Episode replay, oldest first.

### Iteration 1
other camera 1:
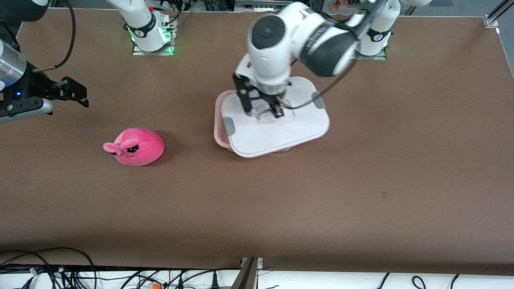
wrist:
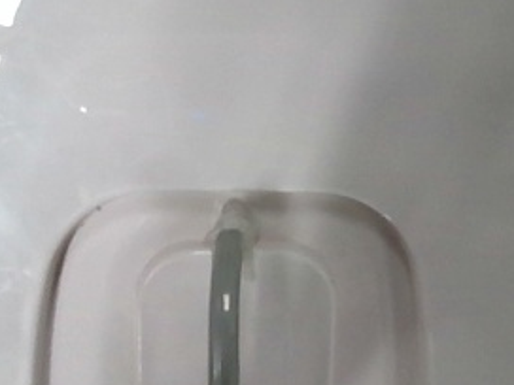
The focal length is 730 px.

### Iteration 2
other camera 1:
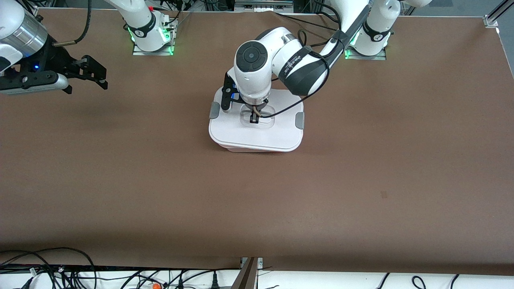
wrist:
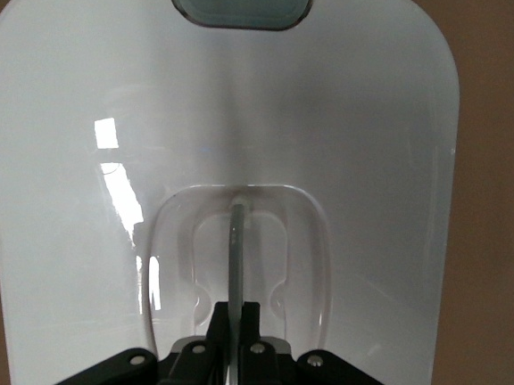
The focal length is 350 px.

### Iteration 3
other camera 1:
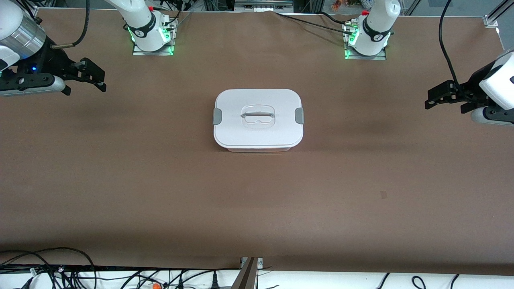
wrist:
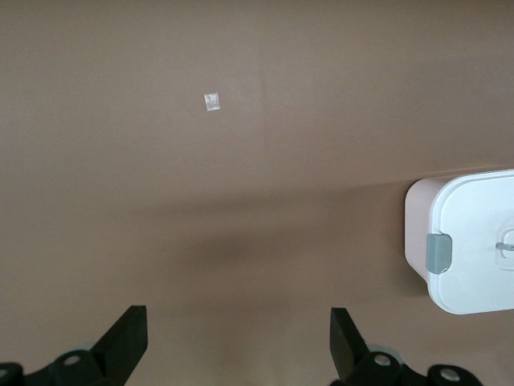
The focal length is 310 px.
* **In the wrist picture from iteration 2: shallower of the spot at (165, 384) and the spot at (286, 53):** the spot at (165, 384)
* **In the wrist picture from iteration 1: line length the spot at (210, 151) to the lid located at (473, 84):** 6 centimetres
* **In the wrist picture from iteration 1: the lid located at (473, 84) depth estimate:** 17 centimetres
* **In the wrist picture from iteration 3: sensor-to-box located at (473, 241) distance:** 49 centimetres
